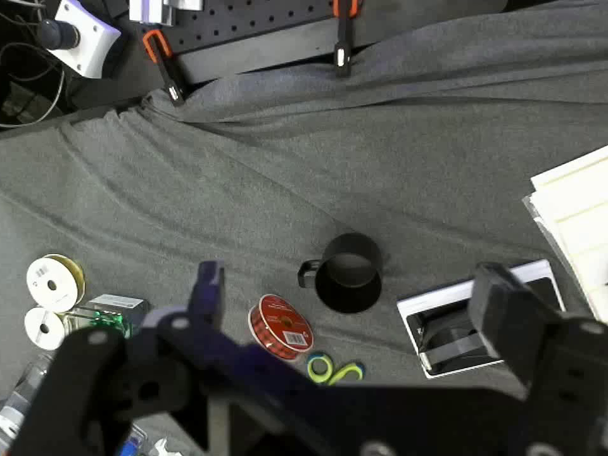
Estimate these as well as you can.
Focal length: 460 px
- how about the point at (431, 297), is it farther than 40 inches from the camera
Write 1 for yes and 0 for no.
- 0
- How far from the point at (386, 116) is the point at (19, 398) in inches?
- Approximately 30.0 inches
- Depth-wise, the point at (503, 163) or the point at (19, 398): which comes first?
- The point at (503, 163)
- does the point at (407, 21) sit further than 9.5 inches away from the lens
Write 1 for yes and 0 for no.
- 1
